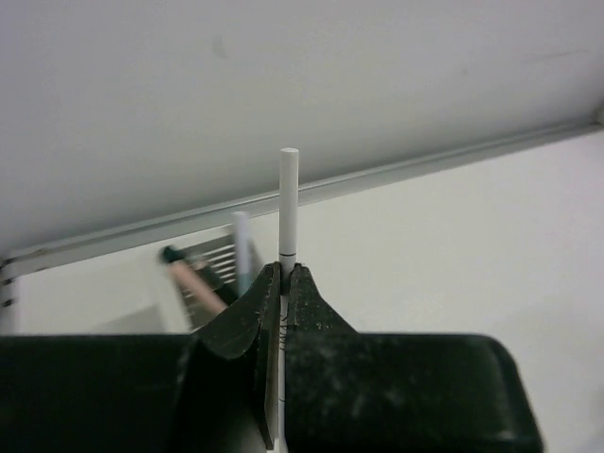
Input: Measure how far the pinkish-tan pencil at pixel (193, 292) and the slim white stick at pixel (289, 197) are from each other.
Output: Around 205 mm
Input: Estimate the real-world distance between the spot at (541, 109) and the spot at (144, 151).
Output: Around 753 mm
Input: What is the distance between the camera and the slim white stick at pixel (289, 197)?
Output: Around 139 mm
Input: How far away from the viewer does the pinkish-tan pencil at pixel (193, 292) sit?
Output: Around 312 mm
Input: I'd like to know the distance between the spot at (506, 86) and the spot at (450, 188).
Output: Around 224 mm
